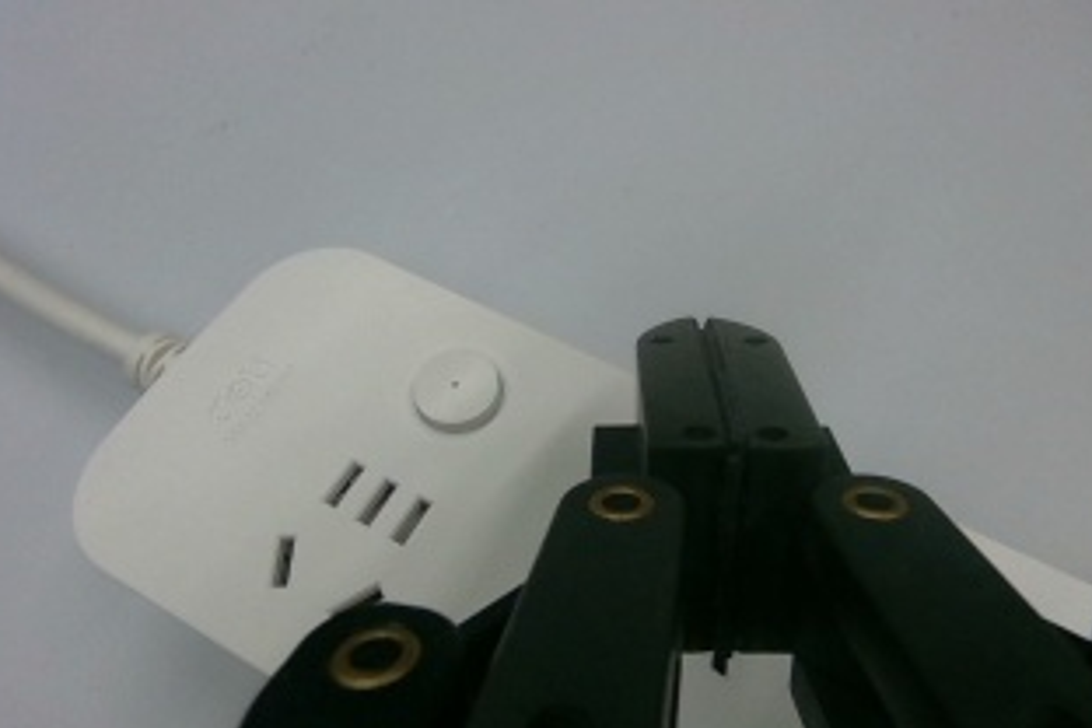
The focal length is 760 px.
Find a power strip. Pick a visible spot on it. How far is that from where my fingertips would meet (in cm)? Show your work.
Where the fingertips would meet: at (681, 387), depth: about 10.8 cm
Power strip: at (341, 463), depth: about 12.3 cm
Forward = object depth - fingertip depth = 12.3 - 10.8 = 1.5 cm
Right of the fingertips: about -5.4 cm
Down from the fingertips: about 1.2 cm
Distance = sqrt(forward^2 + right^2 + down^2) = sqrt(1.5^2 + (-5.4)^2 + 1.2^2) = 5.7 cm
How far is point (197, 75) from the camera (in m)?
0.208
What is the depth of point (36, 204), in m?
0.186
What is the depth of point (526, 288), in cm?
17.7
